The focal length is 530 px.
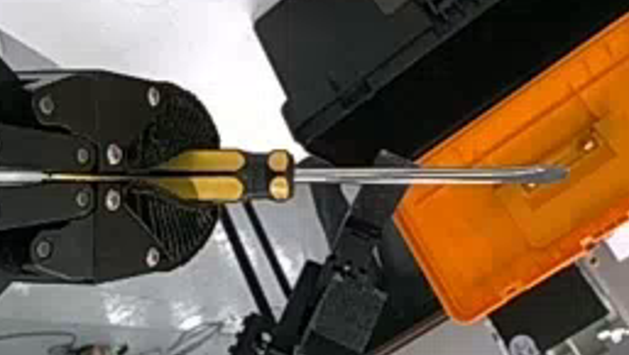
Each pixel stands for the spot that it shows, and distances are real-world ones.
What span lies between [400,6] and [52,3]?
0.262 m

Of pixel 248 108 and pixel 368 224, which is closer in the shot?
pixel 368 224

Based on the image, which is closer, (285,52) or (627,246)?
(285,52)

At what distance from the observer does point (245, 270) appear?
1725 mm

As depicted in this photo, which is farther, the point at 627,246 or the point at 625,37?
the point at 627,246

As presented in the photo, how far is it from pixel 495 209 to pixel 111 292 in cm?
247.0

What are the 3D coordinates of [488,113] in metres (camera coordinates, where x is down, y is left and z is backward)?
(-0.068, -0.185, -0.547)

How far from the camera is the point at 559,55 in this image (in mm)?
512

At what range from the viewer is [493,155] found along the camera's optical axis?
57.0 centimetres

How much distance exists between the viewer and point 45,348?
9.816 feet

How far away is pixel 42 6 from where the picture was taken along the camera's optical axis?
41.7cm

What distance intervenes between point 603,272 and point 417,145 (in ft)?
29.440

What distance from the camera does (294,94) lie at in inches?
17.76

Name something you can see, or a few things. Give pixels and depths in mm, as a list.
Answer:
- toolbox [356,25]: 442 mm

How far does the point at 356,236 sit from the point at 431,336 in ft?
4.168

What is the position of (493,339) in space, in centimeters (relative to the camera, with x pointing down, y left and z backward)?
(47.2, -52.2, -149.3)

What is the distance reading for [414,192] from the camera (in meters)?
0.598

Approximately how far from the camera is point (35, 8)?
1.366 ft
